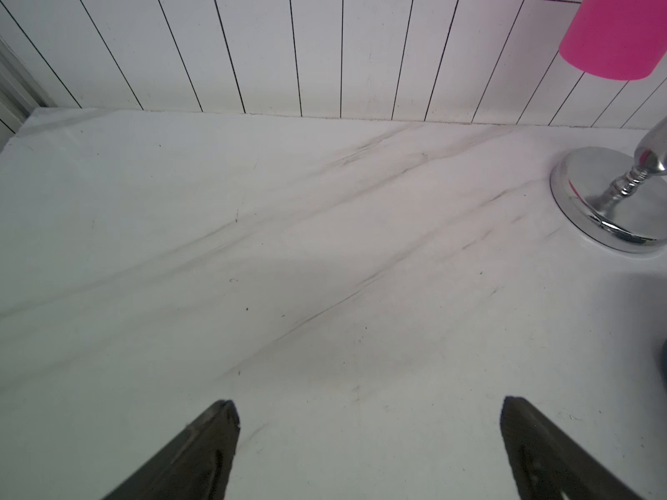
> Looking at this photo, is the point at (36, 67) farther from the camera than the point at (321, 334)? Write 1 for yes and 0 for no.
1
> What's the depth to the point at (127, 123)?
14 in
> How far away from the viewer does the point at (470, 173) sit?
13 in
